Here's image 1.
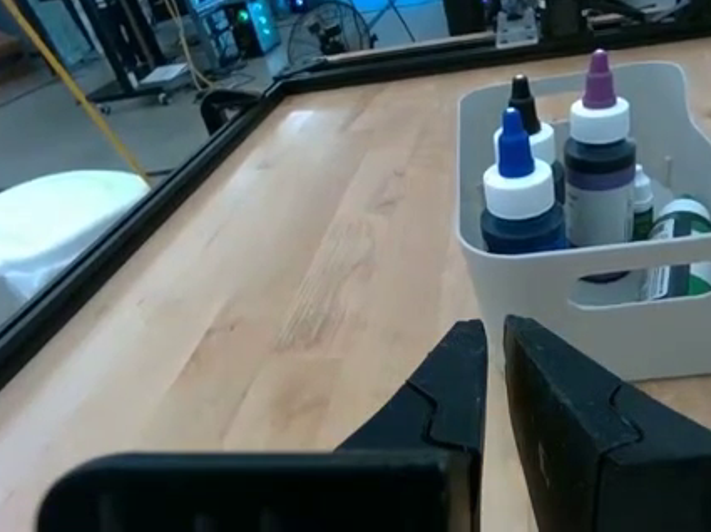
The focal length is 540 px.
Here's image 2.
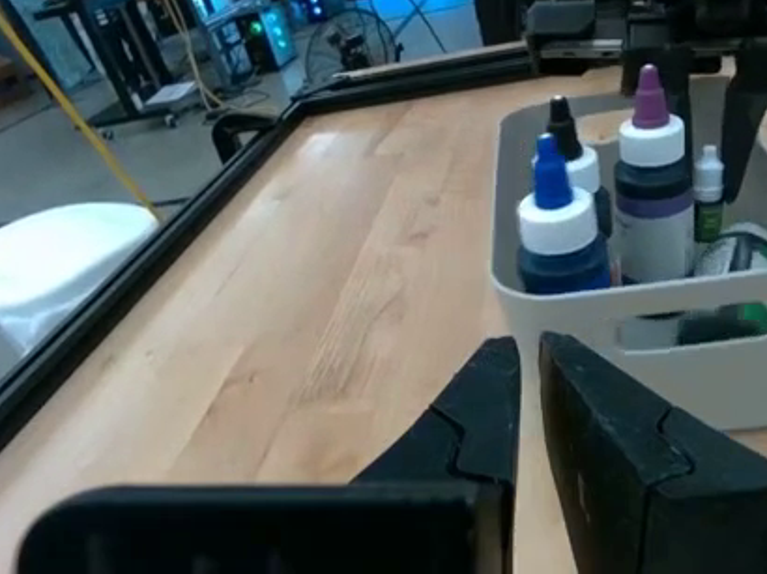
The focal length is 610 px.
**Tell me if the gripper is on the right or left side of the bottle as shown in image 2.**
Left.

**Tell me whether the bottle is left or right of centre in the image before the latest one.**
Right.

